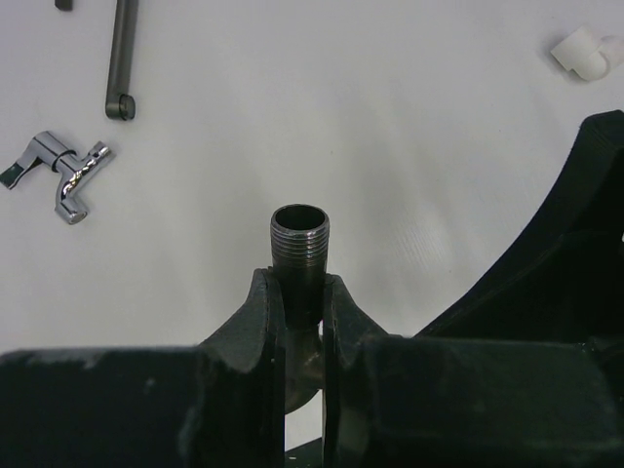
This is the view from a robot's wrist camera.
What distance is point 481,119 from the camera at? Round it.
~40 centimetres

9.1 centimetres: is point 515,303 farther than that from the camera? Answer yes or no.
yes

Is point 432,290 less than 90 centimetres out from the lens? Answer yes or no.
yes

Is point 217,184 at less than 60 centimetres from the camera? Answer yes or no.
yes

